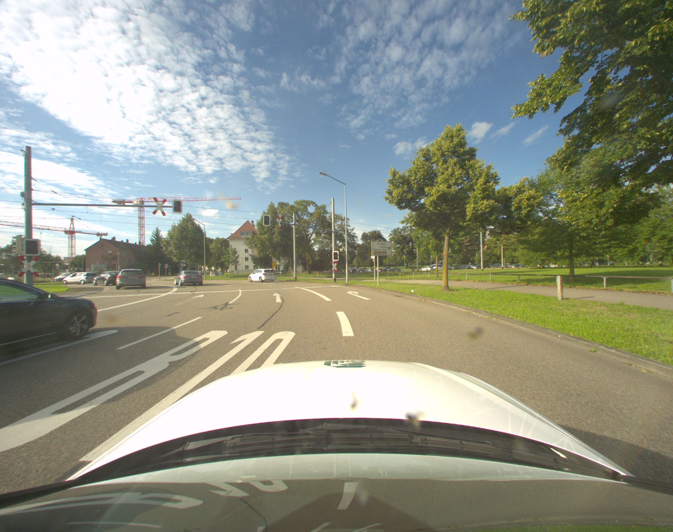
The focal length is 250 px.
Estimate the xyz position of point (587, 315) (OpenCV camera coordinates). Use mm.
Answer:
(6921, 1402, 7068)

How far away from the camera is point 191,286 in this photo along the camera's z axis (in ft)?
75.0

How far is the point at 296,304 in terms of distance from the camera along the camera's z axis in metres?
10.5

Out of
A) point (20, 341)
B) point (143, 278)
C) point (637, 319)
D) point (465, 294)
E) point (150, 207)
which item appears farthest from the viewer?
point (143, 278)

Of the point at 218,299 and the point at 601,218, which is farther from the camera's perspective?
the point at 218,299

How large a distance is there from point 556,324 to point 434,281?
16541mm

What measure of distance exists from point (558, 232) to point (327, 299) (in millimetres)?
13756

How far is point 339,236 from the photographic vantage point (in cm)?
5230

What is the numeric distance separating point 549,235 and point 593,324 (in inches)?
462

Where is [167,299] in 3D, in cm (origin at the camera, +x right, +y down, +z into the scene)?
(-872, 173, 1263)

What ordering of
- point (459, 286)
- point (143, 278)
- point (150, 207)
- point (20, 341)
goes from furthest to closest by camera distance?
point (143, 278)
point (150, 207)
point (459, 286)
point (20, 341)

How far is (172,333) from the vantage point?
231 inches

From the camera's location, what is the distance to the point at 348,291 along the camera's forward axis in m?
16.4

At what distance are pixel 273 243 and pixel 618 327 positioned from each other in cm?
3639

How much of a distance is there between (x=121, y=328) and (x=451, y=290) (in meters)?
13.8

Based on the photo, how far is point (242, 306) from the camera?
10.1 m

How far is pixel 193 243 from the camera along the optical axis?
44.2 m

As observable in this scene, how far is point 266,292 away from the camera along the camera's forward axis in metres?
16.3

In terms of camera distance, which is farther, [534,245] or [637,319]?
[534,245]

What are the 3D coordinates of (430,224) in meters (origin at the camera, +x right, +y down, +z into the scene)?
(5.66, -2.48, 15.90)

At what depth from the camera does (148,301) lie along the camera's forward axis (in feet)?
38.7

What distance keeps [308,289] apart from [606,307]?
14.7m
